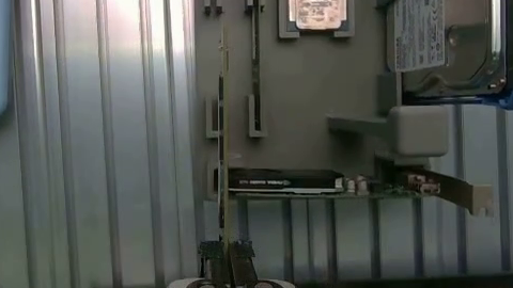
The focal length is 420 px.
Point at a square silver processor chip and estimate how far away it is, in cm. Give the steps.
Position in the image: (319, 2)
Endpoints: (289, 4), (345, 4)
Size in the image = 345 - 289 = 56 px
Physical size ≈ 4.9 cm
Depth = focal length * physical size / size in the image = 420 * 4.9 / 56 = 36.8 cm
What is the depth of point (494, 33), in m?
0.230
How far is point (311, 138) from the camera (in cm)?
37.5
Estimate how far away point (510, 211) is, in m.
0.380
